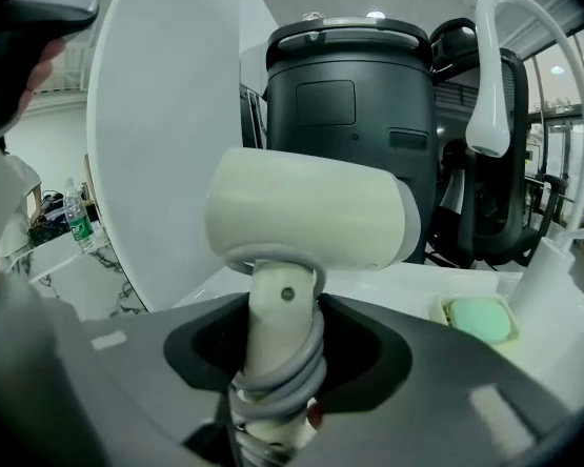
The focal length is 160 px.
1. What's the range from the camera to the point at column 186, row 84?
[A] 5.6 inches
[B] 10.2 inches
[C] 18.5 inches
A
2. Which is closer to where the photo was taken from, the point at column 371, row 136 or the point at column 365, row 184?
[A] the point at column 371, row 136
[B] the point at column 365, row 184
B
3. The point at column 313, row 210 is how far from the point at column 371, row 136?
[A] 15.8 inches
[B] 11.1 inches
A
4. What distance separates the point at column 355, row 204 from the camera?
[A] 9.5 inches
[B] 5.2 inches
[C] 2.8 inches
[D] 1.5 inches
C
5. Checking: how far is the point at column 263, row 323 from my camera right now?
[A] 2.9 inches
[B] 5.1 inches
A
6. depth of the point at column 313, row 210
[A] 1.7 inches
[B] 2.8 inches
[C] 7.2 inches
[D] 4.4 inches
B
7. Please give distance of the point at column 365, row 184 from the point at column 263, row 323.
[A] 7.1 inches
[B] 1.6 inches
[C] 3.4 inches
C
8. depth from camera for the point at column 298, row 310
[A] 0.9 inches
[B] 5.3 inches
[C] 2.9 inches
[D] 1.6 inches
C
